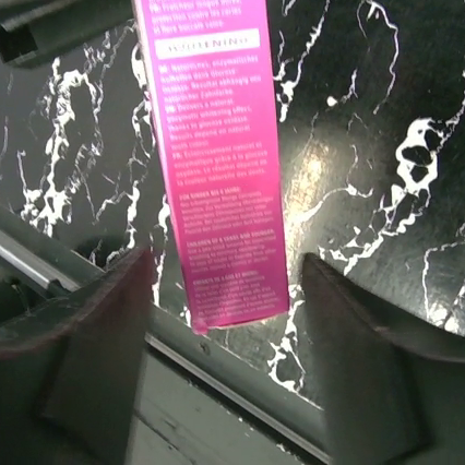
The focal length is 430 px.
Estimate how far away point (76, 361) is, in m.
0.078
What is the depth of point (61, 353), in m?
0.072
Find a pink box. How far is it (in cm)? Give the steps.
Position in the image: (198, 3)
Edge pixels: (159, 141), (275, 130)
Apparent size = √((275 − 159)² + (141 − 130)²) = 117 px
Actual size ≈ 3.2 cm
Distance from the camera = focal length × actual size ÷ apparent size = 430 × 3.2 ÷ 117 = 11.8 cm
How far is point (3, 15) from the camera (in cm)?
9.8
